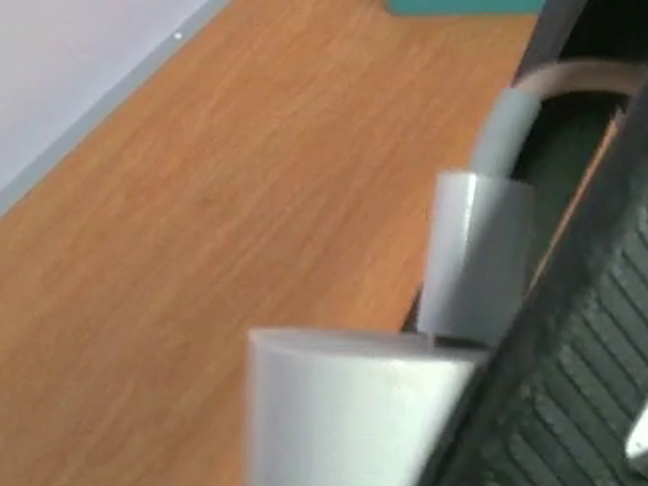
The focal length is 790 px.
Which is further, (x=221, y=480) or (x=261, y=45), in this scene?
(x=261, y=45)

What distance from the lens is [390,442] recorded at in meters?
0.061

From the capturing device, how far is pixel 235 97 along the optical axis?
1.837 ft

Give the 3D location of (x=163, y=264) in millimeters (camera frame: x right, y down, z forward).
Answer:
(-95, 13, 476)

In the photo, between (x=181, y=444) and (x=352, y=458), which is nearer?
(x=352, y=458)

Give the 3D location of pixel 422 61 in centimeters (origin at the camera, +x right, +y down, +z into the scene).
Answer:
(6.9, -12.6, 54.8)

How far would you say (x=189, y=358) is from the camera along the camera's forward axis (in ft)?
1.417

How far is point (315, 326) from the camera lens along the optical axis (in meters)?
0.430

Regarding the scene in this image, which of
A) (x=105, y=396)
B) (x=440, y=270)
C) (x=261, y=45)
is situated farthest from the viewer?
(x=261, y=45)

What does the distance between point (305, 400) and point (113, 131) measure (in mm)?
524

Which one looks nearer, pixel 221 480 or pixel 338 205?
pixel 221 480

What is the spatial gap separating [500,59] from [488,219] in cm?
48.7

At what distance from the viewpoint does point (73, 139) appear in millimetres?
574

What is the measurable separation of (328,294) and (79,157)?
0.718 ft

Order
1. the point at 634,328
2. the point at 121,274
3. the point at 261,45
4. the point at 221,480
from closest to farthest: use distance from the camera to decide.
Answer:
1. the point at 634,328
2. the point at 221,480
3. the point at 121,274
4. the point at 261,45

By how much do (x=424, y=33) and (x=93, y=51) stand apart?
23.9 cm

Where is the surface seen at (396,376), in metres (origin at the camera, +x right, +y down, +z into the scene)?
(0.006, 0.010, 0.061)

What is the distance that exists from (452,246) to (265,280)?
382 mm

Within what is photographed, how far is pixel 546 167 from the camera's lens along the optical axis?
9.5 centimetres

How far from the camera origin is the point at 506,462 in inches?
2.22

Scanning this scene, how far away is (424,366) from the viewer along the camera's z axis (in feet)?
0.200

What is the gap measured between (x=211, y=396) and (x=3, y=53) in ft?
0.895

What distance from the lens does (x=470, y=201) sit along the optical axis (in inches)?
3.00
